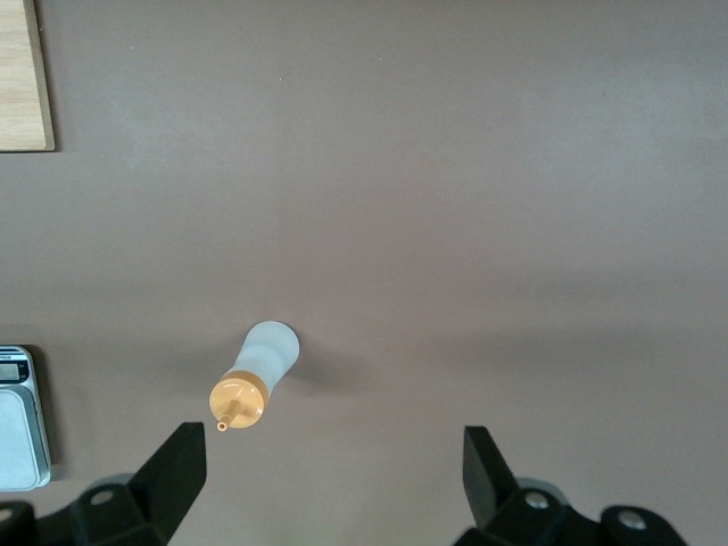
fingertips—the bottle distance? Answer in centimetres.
34.5cm
